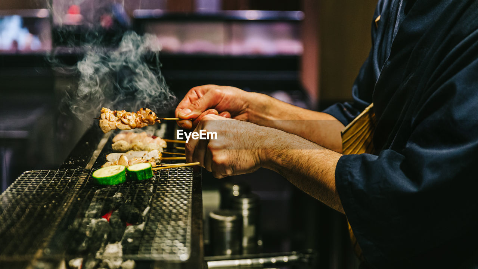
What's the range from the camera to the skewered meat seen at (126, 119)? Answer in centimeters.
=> Somewhere near 84.4 centimetres.
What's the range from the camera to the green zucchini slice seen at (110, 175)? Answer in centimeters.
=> Somewhere near 75.3 centimetres.
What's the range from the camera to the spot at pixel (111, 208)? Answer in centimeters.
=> Somewhere near 69.5 centimetres.
